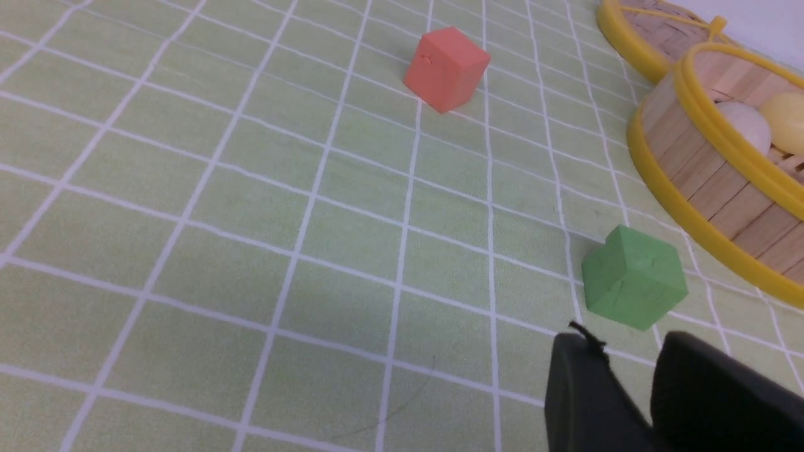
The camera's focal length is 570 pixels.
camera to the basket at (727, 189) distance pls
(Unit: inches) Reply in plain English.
Approximately 14.2 inches.
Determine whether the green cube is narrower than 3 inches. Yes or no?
Yes.
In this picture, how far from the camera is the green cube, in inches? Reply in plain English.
Depth: 11.0 inches.
